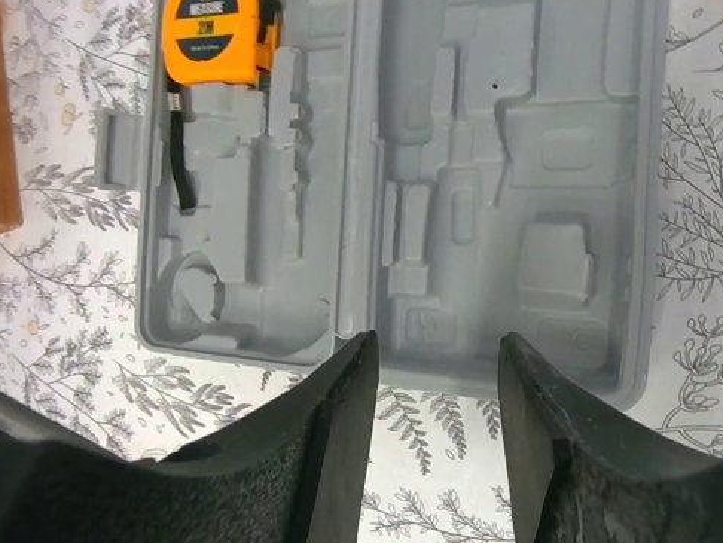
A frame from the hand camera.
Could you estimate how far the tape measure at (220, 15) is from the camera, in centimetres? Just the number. 27.6
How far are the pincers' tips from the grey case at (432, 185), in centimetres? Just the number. 11.5
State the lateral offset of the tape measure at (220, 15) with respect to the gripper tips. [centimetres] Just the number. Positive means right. -10.4
